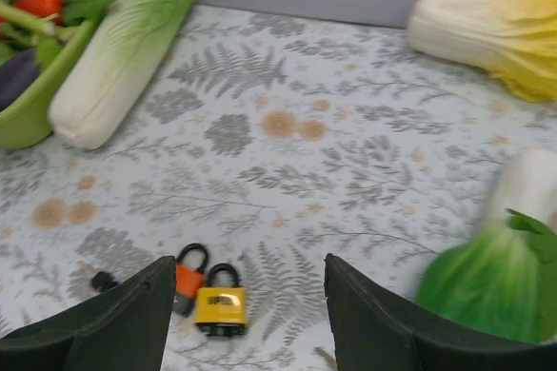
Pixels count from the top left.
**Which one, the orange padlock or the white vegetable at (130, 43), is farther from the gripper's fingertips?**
the white vegetable

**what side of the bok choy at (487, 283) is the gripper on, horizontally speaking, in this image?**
left

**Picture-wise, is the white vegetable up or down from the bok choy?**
up

